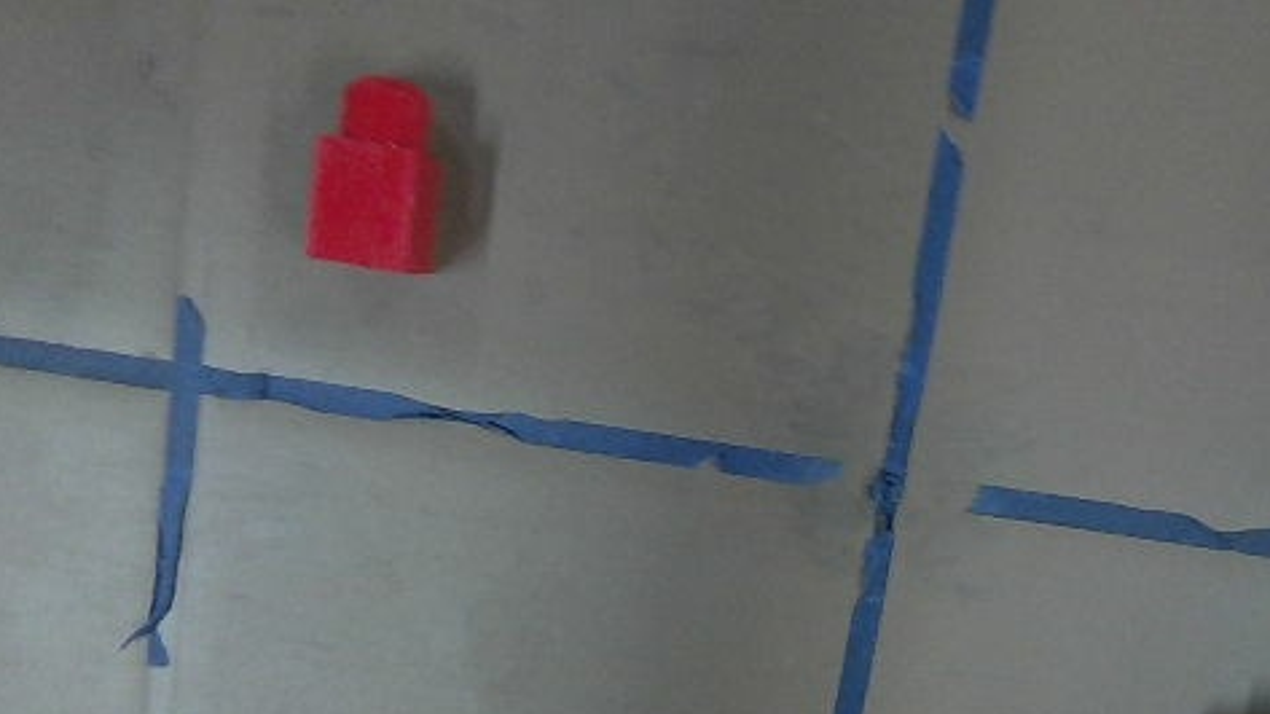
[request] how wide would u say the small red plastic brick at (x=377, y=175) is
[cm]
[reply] Approximately 3.7 cm
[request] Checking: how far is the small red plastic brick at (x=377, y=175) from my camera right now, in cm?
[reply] Approximately 37.3 cm
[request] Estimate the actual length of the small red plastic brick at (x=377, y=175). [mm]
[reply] Approximately 57 mm
